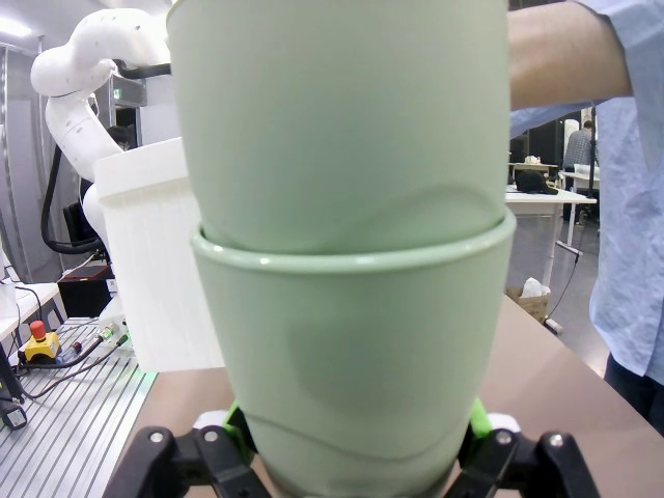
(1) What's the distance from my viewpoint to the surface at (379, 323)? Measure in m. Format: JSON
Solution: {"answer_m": 0.062}
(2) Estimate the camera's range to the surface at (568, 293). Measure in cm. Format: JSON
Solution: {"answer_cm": 270.1}
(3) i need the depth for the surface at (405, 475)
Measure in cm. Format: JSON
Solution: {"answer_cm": 8.2}
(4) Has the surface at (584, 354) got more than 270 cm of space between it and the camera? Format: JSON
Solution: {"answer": false}
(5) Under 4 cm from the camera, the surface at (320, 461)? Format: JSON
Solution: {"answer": false}
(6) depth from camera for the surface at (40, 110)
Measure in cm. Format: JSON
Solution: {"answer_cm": 286.5}
